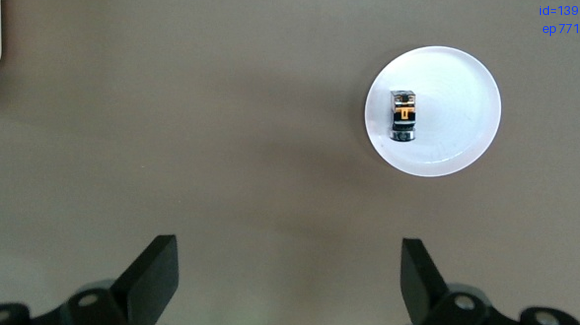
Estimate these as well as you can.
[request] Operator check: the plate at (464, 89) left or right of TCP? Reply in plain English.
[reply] From the hand's current position, the plate at (464, 89) is to the right.
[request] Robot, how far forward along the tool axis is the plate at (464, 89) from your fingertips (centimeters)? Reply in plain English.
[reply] The axial distance from the jaws to the plate at (464, 89) is 36.6 cm.
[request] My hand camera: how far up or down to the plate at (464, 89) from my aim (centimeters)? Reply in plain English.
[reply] Seen from the wrist camera, the plate at (464, 89) sits off the gripper axis vertically, at 4.5 cm up.
